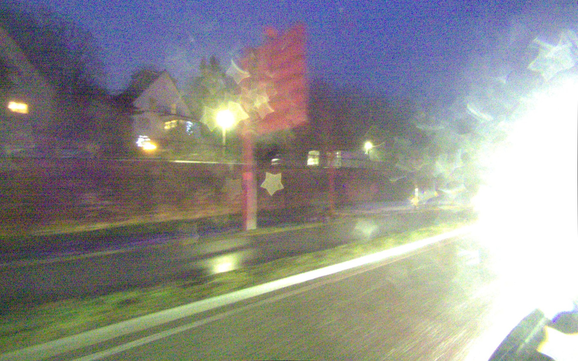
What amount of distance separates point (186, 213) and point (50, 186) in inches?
211

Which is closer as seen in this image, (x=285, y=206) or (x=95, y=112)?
(x=285, y=206)

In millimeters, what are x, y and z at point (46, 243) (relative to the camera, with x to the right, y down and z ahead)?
(-6473, 1741, 8105)

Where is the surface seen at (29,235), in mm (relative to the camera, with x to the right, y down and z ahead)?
(-7828, 1734, 9165)

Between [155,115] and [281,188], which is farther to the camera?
[155,115]

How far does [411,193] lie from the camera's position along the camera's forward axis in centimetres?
3936

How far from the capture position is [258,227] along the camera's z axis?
992 centimetres

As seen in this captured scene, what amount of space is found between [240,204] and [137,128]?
2758 cm

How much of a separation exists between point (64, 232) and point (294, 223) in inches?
304

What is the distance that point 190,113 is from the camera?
145 feet

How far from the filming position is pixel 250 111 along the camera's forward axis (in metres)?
8.75

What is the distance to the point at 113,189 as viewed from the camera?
1143 cm

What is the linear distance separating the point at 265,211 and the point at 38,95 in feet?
93.6

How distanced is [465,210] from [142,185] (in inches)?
589

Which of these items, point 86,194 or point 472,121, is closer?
point 86,194

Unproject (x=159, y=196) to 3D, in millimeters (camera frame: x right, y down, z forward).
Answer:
(-5471, 807, 12958)

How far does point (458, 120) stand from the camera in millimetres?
54361

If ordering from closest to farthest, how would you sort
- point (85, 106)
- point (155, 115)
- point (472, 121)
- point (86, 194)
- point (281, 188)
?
point (86, 194)
point (281, 188)
point (85, 106)
point (155, 115)
point (472, 121)

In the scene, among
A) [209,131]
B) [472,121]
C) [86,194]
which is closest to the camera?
[86,194]

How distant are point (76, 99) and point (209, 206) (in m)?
19.3

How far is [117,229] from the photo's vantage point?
1069cm

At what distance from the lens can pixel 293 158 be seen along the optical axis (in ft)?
72.8

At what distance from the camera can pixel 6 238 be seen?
28.7ft
